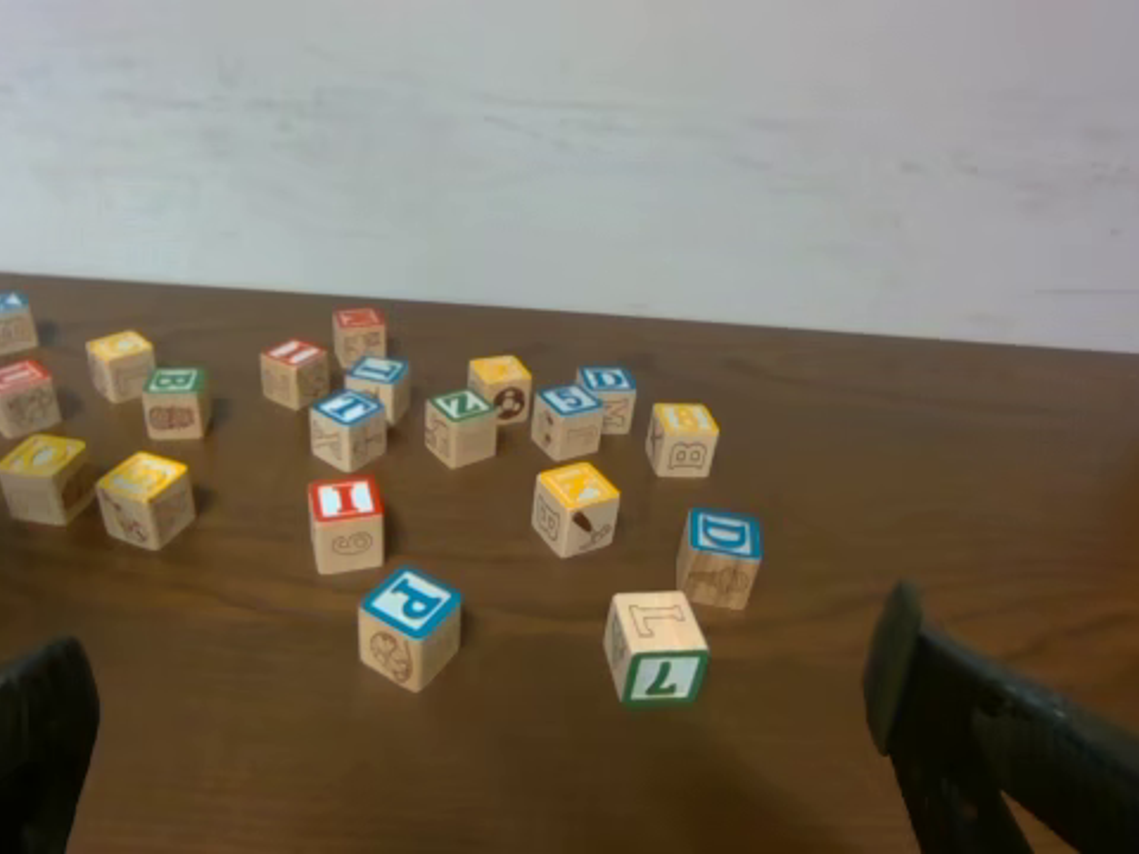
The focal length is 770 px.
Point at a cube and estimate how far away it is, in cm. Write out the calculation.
Position in the image: (414, 606)
Opposite edges: (381, 672), (436, 583)
Apparent span = √((436 - 381)² + (672 - 583)²) = 105 px
Actual span ≈ 4.0 cm
Distance from the camera = focal length · actual span / apparent span = 770 · 4.0 / 105 = 29.3 cm
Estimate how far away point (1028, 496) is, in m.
0.436
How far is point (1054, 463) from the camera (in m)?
0.468
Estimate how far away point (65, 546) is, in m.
0.355
